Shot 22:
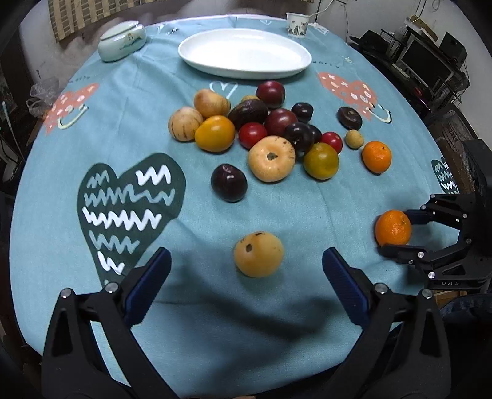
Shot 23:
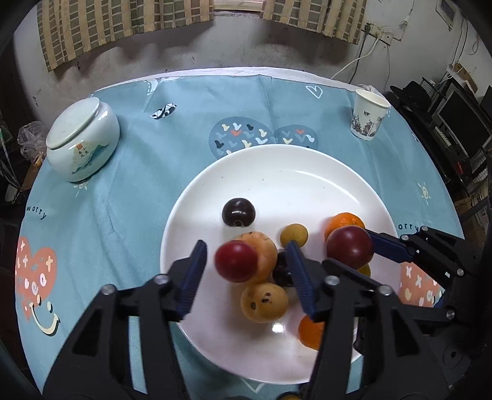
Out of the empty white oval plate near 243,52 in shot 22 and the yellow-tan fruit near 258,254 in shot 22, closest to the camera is the yellow-tan fruit.
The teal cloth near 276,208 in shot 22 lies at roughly 17.9 cm from the camera.
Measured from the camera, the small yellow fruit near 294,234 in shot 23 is 17.1 cm away.
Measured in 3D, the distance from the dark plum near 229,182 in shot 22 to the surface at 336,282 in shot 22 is 11.4 cm.
